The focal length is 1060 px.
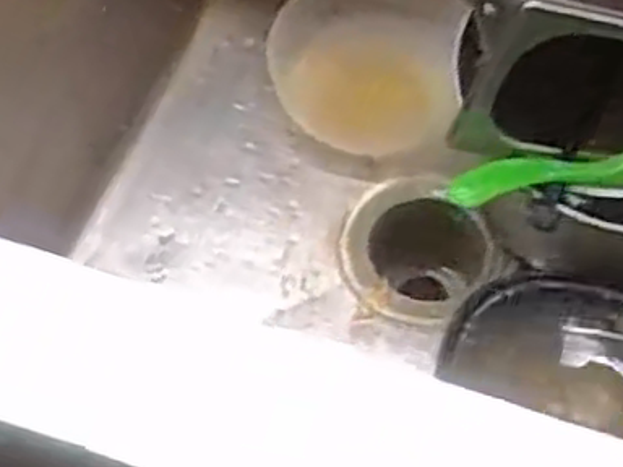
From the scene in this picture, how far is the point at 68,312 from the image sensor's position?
361 mm

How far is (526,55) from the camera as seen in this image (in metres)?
0.560

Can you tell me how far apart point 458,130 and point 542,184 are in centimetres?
5.7

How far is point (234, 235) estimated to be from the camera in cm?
75.5

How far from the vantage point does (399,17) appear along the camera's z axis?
0.821 m

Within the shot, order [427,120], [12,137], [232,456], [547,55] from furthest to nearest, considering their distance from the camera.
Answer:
[12,137] → [427,120] → [547,55] → [232,456]

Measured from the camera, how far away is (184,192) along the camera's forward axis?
76.3cm

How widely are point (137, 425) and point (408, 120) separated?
0.479 metres

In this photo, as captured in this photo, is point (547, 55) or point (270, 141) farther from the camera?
point (270, 141)

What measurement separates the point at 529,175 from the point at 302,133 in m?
0.234

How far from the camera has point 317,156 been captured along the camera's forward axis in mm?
784

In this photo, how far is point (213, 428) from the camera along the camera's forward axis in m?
0.341

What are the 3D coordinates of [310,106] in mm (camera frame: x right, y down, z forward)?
(-1, -95, 791)

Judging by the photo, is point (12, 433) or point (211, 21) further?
point (211, 21)

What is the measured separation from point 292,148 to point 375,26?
0.118 metres

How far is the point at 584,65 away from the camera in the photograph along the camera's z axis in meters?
0.566

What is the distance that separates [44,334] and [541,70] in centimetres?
32.3

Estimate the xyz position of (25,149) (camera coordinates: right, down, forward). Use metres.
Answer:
(-0.236, -0.069, 0.879)

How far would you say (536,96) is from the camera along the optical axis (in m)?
0.582

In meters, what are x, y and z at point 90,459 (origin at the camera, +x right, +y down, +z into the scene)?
(-0.071, 0.072, 0.342)

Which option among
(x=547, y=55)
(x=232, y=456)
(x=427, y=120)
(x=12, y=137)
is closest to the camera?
(x=232, y=456)

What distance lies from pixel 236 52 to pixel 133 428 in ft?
1.718

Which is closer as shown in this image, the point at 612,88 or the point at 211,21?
the point at 612,88
